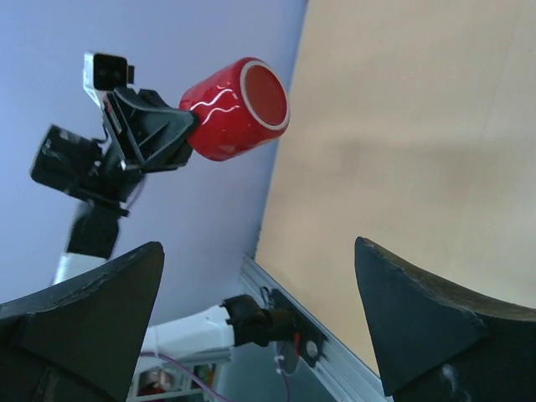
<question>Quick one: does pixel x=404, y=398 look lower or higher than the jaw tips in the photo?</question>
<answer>lower</answer>
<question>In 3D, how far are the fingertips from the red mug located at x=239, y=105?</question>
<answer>~7.5 inches</answer>
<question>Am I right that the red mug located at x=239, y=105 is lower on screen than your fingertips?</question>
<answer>no</answer>
